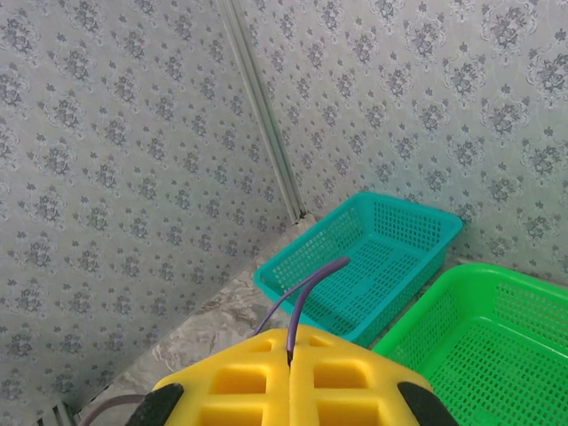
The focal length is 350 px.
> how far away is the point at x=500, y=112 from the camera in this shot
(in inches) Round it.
21
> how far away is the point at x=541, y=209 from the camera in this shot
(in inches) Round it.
22
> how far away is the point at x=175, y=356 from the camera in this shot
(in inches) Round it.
28
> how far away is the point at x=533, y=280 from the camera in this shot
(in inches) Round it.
20
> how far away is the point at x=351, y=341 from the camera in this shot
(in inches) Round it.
20
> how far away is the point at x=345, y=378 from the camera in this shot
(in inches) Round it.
3
